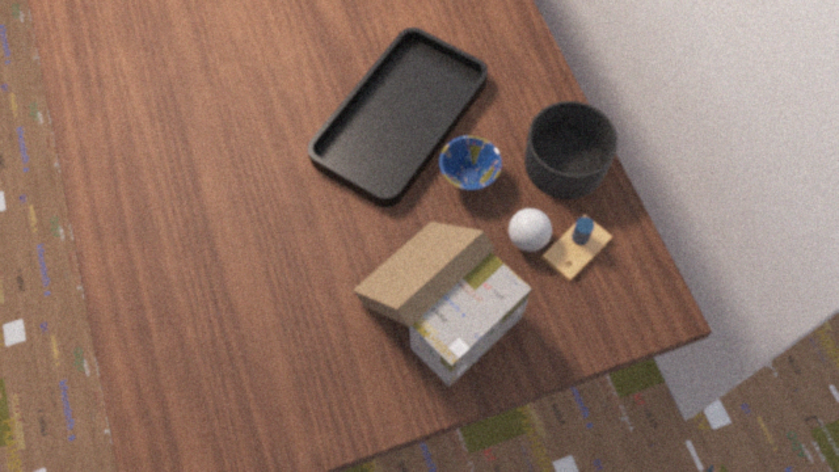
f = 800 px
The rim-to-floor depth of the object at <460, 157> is 4 cm.
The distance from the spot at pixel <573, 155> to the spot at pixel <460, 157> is 16 cm.
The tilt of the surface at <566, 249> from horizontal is 1°.
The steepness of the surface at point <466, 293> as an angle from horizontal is 0°.
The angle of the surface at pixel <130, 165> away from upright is 90°.
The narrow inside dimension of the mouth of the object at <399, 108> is 14 cm.
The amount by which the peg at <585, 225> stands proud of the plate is 4 cm.
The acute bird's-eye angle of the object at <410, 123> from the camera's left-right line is 57°.
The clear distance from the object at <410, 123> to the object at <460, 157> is 2 cm.
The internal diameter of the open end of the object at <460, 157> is 8 cm.
